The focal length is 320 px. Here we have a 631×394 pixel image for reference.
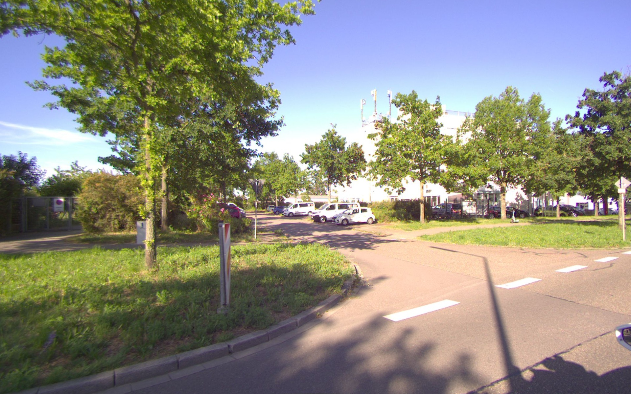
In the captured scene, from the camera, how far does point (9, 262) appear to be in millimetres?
7157

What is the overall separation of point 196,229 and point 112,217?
363cm

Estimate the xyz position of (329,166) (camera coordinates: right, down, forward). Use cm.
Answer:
(131, -347, 3531)

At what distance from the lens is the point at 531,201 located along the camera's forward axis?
5220 cm

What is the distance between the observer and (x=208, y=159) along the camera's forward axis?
13.4 meters

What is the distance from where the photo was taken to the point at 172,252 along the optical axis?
8.78 meters

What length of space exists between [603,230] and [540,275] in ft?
47.8

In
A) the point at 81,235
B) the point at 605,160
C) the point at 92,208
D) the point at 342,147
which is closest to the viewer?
the point at 81,235

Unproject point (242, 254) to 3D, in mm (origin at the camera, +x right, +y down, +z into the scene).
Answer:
(-1958, 1395, 8431)

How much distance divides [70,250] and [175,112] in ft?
17.5

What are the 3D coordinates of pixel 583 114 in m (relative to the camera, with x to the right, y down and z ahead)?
(18.23, -5.59, 22.20)

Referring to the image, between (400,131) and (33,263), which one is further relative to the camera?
(400,131)

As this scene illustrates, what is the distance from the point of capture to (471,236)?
51.7 feet

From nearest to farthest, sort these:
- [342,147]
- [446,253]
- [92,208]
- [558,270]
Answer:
[558,270], [446,253], [92,208], [342,147]

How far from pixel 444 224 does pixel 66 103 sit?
21669 mm

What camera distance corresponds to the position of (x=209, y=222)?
16040 millimetres

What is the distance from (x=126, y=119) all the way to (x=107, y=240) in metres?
4.79

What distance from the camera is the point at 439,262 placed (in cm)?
871

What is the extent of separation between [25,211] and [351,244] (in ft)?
50.9

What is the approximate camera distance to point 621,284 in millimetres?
6219

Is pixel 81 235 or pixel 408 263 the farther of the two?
pixel 81 235

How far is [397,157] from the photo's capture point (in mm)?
22285

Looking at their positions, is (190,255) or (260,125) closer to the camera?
(190,255)
